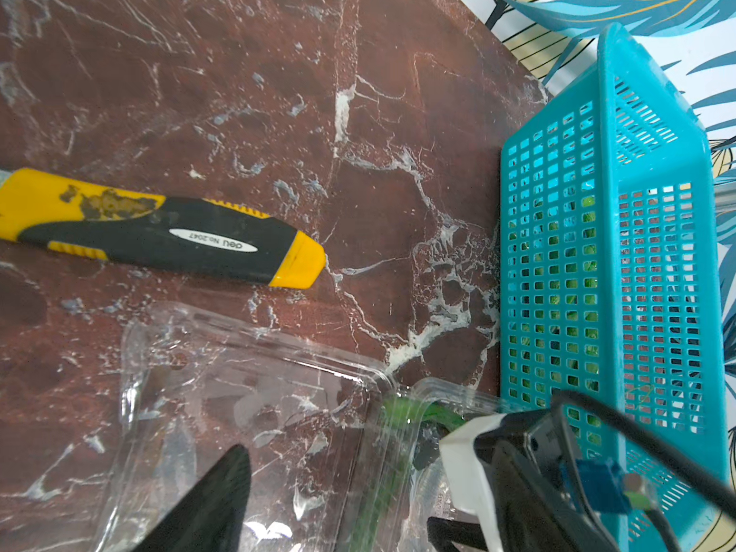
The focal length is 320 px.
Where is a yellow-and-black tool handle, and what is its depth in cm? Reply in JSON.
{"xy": [219, 239], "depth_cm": 15.3}
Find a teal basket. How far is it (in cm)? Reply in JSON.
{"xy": [609, 265], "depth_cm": 20.5}
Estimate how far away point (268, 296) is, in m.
0.18
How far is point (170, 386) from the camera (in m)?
0.16
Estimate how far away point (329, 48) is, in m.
0.22
